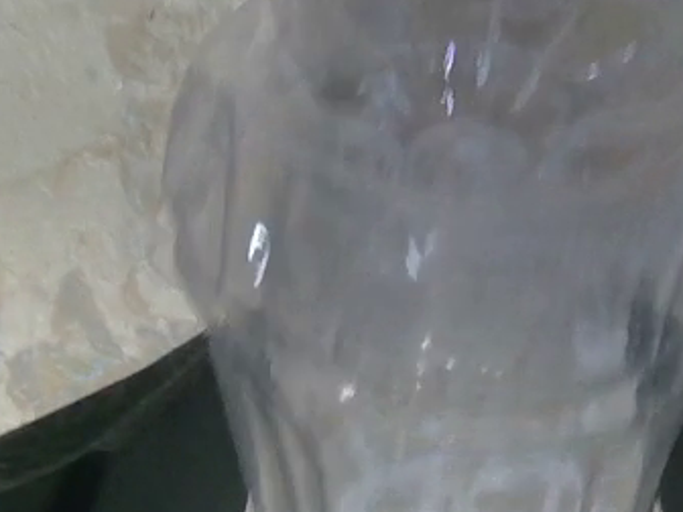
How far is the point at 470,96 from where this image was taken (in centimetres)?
10.8

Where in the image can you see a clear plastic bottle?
[470, 340]

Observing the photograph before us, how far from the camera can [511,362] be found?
4.52 inches

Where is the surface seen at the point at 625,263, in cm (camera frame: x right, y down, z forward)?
(4.1, 0.1, 11.3)

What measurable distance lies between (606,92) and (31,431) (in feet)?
0.275

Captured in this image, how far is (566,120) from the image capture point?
108 millimetres

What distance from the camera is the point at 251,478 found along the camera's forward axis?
13.8cm

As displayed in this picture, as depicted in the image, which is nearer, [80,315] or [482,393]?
[482,393]

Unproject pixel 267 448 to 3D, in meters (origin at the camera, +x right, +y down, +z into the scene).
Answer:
(-0.011, 0.030, 0.131)

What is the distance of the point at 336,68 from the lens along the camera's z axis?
114 mm

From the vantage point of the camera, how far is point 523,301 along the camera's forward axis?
113 mm

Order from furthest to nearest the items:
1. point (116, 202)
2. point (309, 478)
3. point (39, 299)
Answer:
point (39, 299) > point (116, 202) > point (309, 478)

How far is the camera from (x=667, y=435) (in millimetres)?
120

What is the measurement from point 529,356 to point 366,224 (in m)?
0.030

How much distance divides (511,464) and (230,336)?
49mm

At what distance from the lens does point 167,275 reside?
161mm

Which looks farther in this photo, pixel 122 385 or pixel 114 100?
pixel 114 100

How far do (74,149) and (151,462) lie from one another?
68 millimetres
